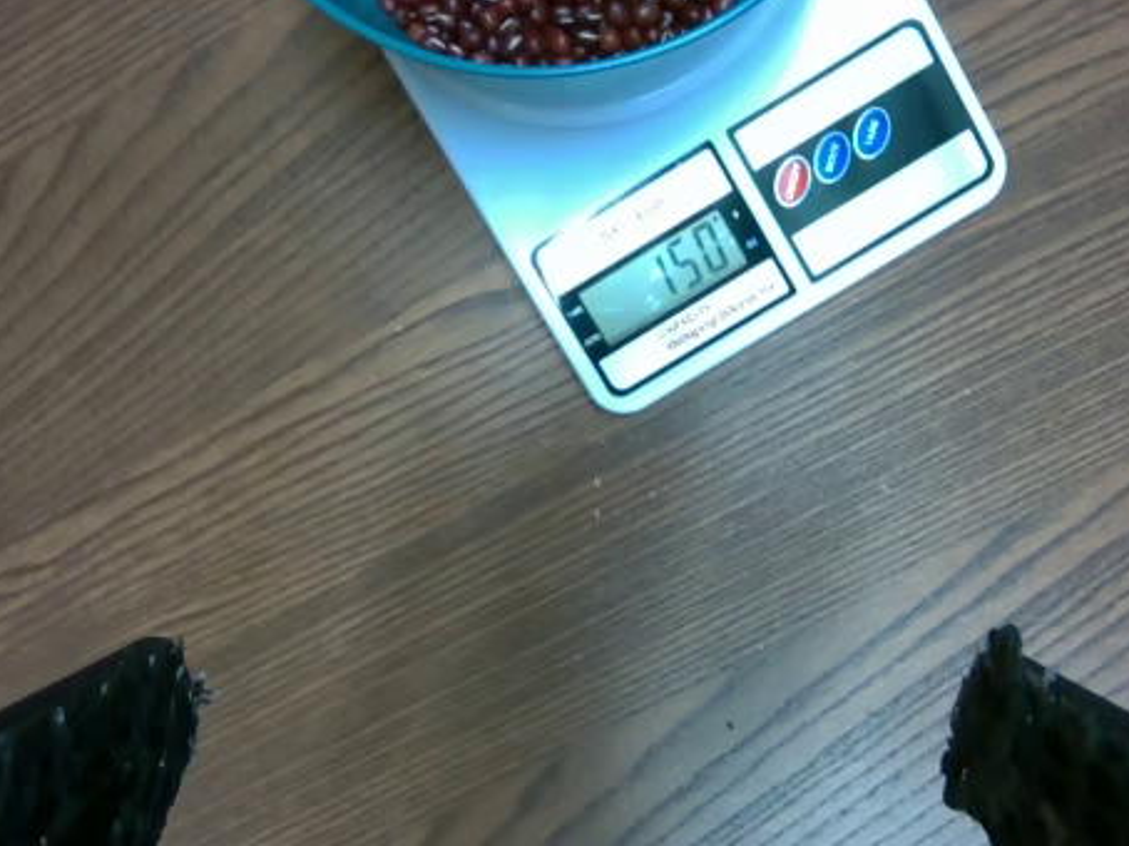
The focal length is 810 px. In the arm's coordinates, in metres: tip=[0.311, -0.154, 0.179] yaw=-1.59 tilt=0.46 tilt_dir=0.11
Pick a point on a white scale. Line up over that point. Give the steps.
White scale: pixel (692, 202)
Going straight down, the gripper lands at: (620, 496)
Error right in the image ≈ 0.023 m
Error up in the image ≈ 0.096 m
Image right, in the arm's axes = (cos(yaw), sin(yaw)) = (cos(-1.59), sin(-1.59)) = (-0.019, -1.000)
Image up, in the arm's axes = (-sin(yaw), cos(yaw)) = (1.000, -0.019)
Move = error right · image right + error up · image up = 0.023 · (-0.019, -1.000) + 0.096 · (1.000, -0.019) = (0.096, -0.025) m
New position = tip + move = (0.311, -0.154) + (0.096, -0.025) = (0.407, -0.179) m
Distance to move = √(0.096² + (-0.025)²) = 0.099 m
Lined up to begin with (within 0.02 m)? 0.099 ≥ 0.02, so no
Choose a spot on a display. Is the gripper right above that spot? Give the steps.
Display: pixel (675, 272)
Going straight down, the gripper lands at: (620, 496)
Error right in the image ≈ 0.018 m
Error up in the image ≈ 0.074 m
Image right, in the arm's axes = (cos(yaw), sin(yaw)) = (cos(-1.59), sin(-1.59)) = (-0.019, -1.000)
Image up, in the arm's axes = (-sin(yaw), cos(yaw)) = (1.000, -0.019)
Move = error right · image right + error up · image up = 0.018 · (-0.019, -1.000) + 0.074 · (1.000, -0.019) = (0.074, -0.019) m
New position = tip + move = (0.311, -0.154) + (0.074, -0.019) = (0.385, -0.173) m
Distance to move = √(0.074² + (-0.019)²) = 0.076 m
Lined up (within 0.02 m)? 0.076 ≥ 0.02, so no
